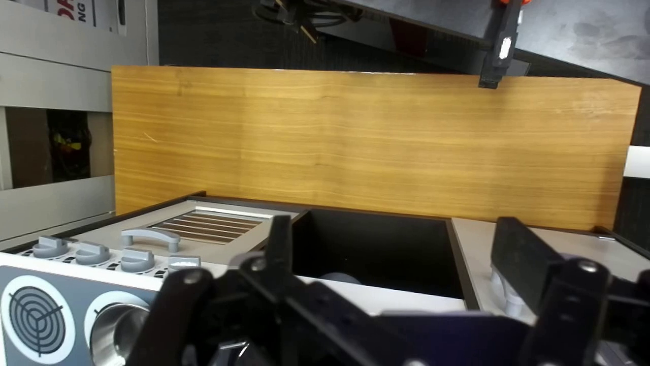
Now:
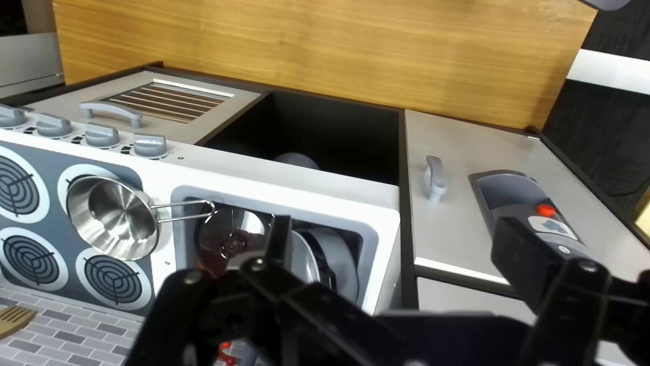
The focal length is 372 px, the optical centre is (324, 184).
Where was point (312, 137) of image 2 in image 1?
[354, 254]
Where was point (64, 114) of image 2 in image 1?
[105, 242]
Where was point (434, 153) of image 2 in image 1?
hidden
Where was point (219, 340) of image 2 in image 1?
on the gripper
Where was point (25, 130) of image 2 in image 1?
[64, 260]
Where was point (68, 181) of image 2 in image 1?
[96, 311]
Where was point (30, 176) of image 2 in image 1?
[60, 308]
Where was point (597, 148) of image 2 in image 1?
out of view
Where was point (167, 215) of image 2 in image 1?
hidden
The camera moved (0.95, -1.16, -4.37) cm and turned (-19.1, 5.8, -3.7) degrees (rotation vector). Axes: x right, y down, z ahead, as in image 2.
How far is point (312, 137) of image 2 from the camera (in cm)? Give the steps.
In image 1: (354, 254)
Lens distortion: small
Without the rotation = (354, 254) rotated by (19.1, -5.8, 3.7) degrees = (315, 129)
Parallax in y = 129 - 137 = -8 px, too small to triangulate
Depth: about 86.7 cm
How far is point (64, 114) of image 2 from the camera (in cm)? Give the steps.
In image 1: (105, 242)
Lens distortion: small
Without the rotation = (105, 242) rotated by (19.1, -5.8, 3.7) degrees = (49, 100)
Parallax in x = 49 - 64 = -15 px
Pixels from centre = 49 - 324 = -275 px
Depth = (focal length * move right - pixels from centre * move ahead) / parallax = (372 * 0.95 - (-275) * (-4.37)) / (-15) = (353.4 - 1201.75) / (-15) = -848.35 / (-15) = 56.6 cm
